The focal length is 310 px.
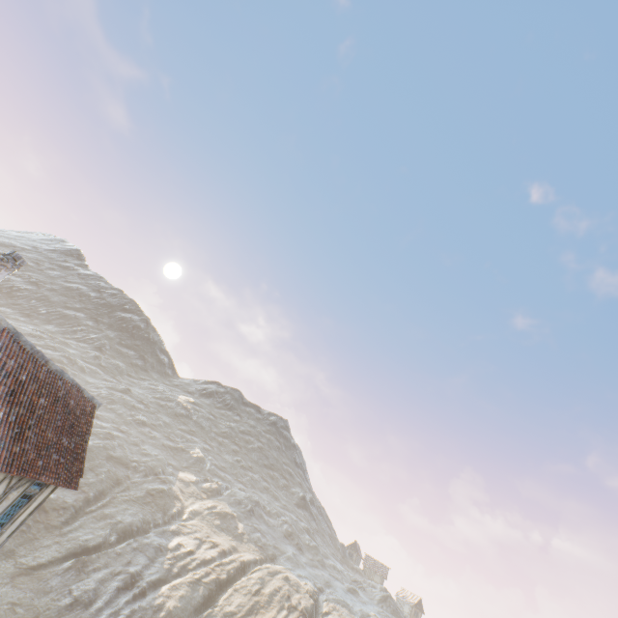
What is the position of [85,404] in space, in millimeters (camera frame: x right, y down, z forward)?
(-10676, 4543, 14758)

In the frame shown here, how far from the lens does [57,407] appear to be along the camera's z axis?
12359mm

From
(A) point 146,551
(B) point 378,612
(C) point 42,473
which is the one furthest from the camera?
(B) point 378,612

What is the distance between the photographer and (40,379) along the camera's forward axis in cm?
1136

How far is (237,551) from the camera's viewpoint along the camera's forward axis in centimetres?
4203

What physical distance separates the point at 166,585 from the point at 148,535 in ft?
20.9

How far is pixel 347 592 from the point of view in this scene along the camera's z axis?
51969mm

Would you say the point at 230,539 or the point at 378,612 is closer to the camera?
the point at 230,539

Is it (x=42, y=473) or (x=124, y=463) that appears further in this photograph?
(x=124, y=463)

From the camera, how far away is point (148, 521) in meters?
37.2

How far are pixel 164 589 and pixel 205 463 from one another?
117 ft

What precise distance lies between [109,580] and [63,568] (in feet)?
13.0

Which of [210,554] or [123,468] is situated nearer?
[210,554]

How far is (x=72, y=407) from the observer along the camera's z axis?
13.5 meters

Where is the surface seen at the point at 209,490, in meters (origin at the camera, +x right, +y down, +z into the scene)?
(-17.62, 31.92, 54.47)

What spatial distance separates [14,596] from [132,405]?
47.4 metres

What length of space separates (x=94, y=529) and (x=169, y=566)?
8533mm

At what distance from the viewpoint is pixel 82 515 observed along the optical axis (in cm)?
3253

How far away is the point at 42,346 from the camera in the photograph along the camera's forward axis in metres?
65.6

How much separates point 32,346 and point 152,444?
5463 cm

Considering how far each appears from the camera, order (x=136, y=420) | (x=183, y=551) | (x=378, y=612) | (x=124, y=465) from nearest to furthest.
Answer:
(x=183, y=551) < (x=124, y=465) < (x=378, y=612) < (x=136, y=420)

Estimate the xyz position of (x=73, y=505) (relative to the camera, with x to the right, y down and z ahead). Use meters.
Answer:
(-24.56, 20.53, 32.28)

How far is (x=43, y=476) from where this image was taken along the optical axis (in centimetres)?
1129
